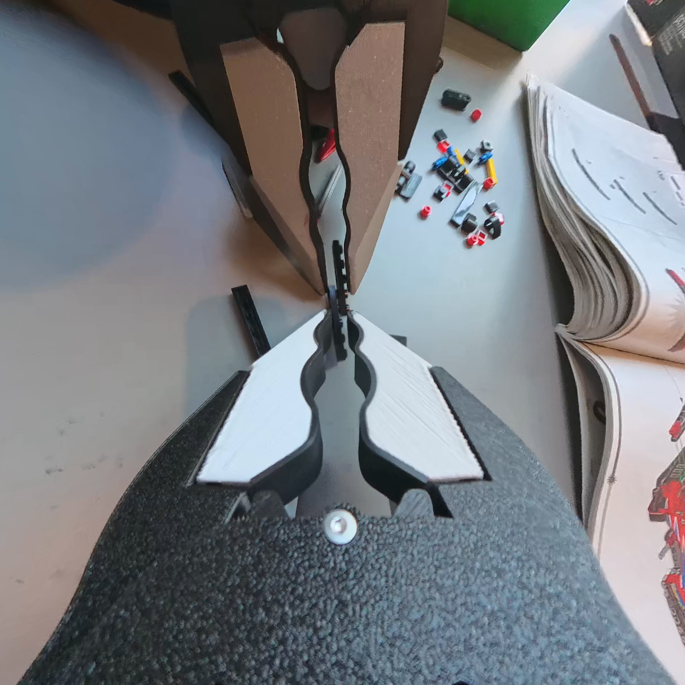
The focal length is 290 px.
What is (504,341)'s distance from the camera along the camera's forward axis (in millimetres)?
189

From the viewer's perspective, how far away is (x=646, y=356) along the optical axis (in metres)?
0.193

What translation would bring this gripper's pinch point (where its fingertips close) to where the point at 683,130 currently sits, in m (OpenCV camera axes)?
(0.404, -0.238, 0.188)

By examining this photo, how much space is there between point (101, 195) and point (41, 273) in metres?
0.046

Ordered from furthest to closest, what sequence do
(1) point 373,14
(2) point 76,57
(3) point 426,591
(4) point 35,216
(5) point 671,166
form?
(5) point 671,166 > (2) point 76,57 > (4) point 35,216 > (1) point 373,14 > (3) point 426,591

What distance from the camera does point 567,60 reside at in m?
0.308

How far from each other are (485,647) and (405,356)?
0.073 metres

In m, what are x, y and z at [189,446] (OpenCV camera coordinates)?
(-0.037, 0.025, 0.070)

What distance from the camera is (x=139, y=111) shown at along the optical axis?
0.158m

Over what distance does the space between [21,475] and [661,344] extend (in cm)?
32.4

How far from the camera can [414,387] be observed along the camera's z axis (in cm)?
8.8

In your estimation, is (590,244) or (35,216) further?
(590,244)

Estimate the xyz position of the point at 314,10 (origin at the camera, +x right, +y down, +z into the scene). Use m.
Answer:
(-0.011, -0.125, 0.108)

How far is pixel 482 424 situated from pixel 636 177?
355 mm

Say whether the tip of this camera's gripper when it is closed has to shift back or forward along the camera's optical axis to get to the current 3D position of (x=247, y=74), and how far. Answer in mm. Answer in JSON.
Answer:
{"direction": "back", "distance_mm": 48}

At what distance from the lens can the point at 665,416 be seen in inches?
6.82

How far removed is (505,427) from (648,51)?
24.11 inches

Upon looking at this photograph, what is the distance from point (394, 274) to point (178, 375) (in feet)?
0.426

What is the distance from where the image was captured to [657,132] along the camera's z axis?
1.074 feet

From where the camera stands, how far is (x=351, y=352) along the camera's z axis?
0.516 ft

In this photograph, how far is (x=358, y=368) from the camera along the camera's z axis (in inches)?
4.31

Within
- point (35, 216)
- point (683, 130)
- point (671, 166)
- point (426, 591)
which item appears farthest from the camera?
point (683, 130)

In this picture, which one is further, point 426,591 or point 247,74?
point 247,74

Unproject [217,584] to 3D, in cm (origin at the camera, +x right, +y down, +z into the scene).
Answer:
(-1.9, 3.7, 4.5)

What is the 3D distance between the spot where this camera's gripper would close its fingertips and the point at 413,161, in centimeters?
12.8

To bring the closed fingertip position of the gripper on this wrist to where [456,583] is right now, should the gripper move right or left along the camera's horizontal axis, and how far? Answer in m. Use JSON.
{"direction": "right", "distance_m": 0.018}

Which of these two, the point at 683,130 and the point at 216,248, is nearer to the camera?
the point at 216,248
